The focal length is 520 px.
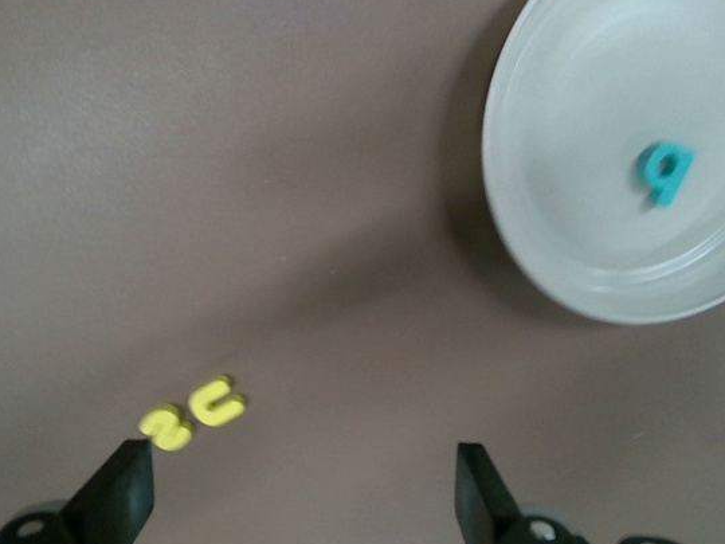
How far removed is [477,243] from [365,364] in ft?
0.297

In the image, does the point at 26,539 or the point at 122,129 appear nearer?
the point at 26,539

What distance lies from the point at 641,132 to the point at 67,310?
0.309 m

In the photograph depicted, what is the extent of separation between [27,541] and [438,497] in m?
0.269

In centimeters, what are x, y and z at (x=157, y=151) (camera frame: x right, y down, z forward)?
(-9.8, -5.8, 24.3)

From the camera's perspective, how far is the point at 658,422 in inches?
13.21

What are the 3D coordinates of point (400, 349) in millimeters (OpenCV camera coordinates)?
(21, 44, 293)

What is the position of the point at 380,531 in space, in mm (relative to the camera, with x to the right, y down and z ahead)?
(11, 163, 328)

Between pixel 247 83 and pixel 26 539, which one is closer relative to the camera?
pixel 26 539

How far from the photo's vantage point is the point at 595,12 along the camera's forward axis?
0.250 meters

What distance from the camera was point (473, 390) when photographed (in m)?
0.308

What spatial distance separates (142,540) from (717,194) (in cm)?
38.3

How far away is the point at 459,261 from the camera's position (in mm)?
283

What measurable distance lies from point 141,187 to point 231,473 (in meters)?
0.169

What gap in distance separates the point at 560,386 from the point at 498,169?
0.473ft

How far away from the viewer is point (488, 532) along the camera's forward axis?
0.388 feet

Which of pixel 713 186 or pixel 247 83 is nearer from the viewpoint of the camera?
pixel 247 83

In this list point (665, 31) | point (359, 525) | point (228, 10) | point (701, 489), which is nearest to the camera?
point (228, 10)

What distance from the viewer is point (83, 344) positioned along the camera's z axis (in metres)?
0.264

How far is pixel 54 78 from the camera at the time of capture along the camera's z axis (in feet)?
0.745

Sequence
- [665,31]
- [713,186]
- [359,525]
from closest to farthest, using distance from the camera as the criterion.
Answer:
[665,31]
[713,186]
[359,525]

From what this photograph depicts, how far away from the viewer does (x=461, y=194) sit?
272 millimetres

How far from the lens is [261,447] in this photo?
29.8 cm
